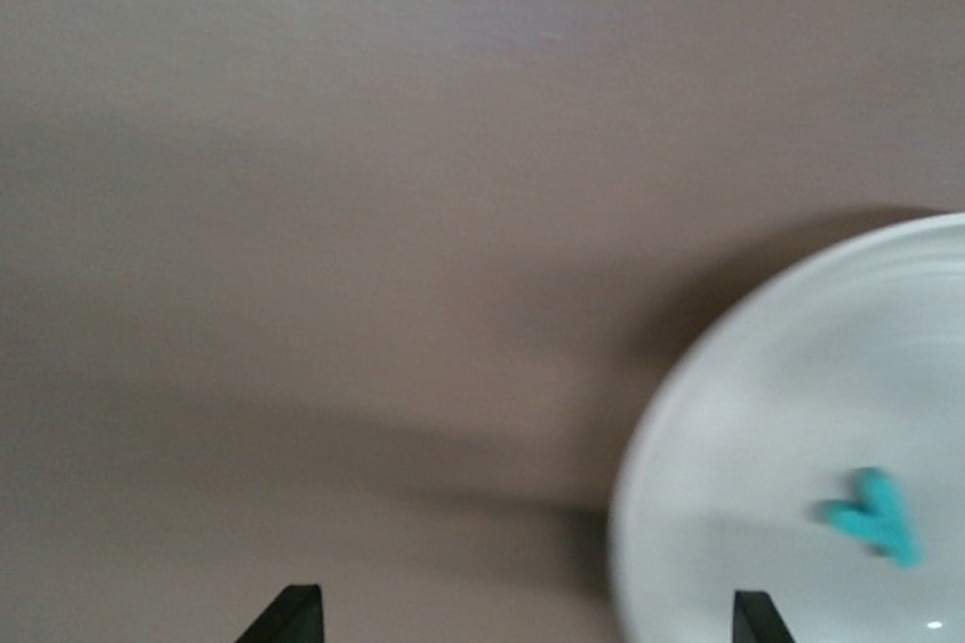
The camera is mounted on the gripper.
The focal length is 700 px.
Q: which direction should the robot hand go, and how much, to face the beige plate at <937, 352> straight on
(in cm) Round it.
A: 12 right, 5 up
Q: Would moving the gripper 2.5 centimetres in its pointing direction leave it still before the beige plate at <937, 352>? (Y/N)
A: Y.
